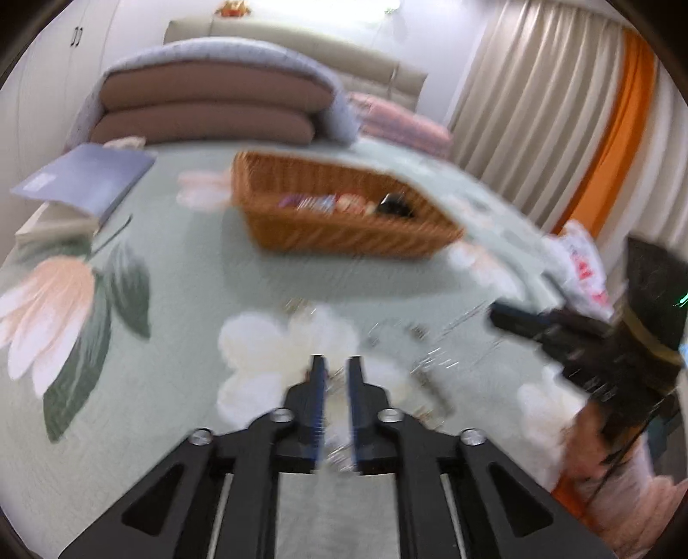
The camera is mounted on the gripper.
Estimate, in the real 3D scene, the distance from the point at (327, 170) to the point at (503, 144).
Around 1860 millimetres
Distance of the point at (294, 305) from the lens?
Around 224 millimetres
Can you see whether the point at (360, 519) or the point at (390, 133) is farther from the camera?
The point at (390, 133)
